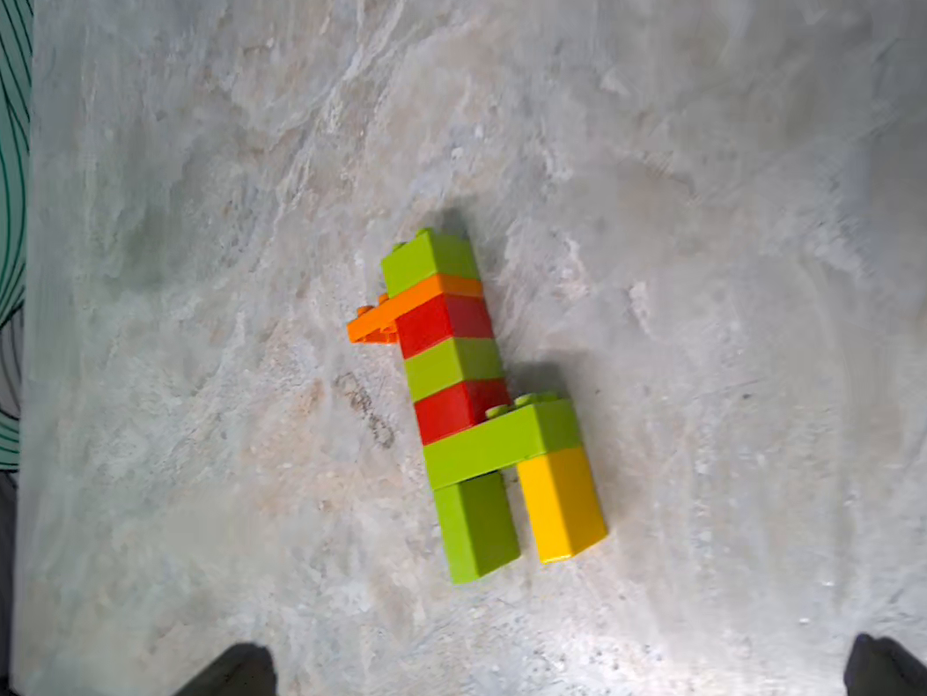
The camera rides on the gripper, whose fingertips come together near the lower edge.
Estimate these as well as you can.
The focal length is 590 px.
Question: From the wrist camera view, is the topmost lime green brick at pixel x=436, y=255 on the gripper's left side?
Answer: yes

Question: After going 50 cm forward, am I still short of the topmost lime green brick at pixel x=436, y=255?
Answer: no

